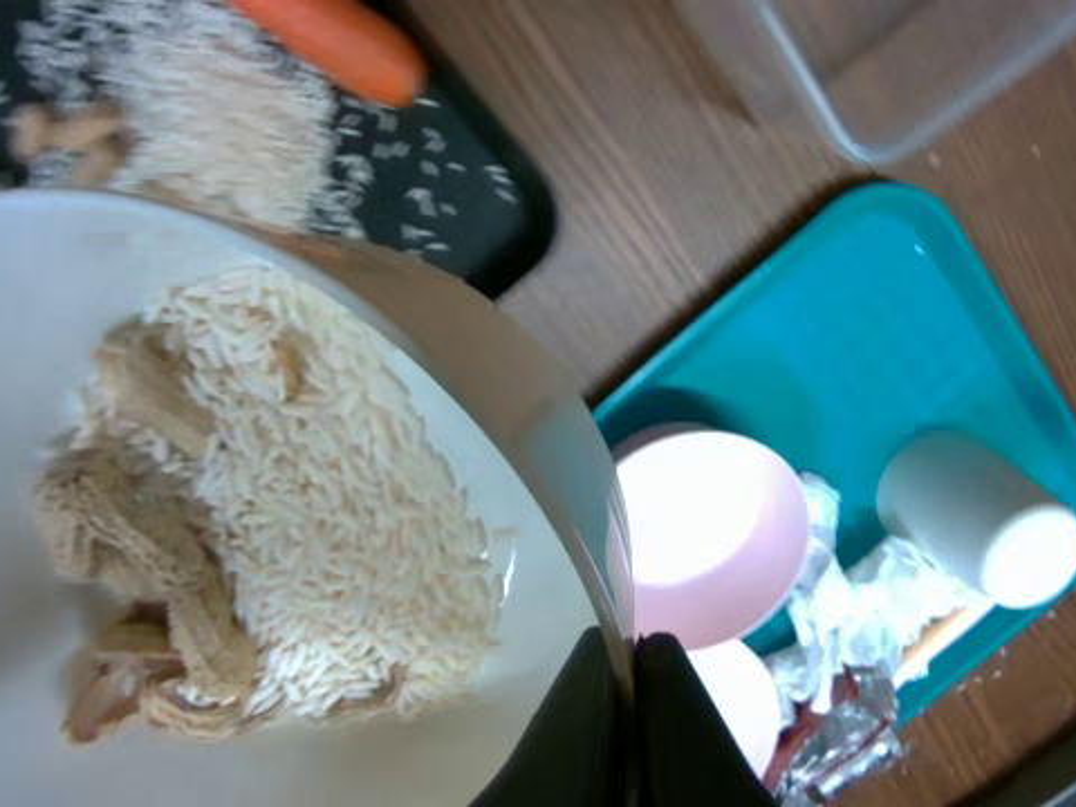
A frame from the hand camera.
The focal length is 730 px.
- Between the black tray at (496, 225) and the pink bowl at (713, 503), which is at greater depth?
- It's the pink bowl.
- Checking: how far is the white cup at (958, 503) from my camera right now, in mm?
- Close to 369 millimetres.
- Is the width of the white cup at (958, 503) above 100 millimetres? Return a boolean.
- false
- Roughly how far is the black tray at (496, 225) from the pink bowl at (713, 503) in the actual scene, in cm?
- About 17.9 centimetres apart.
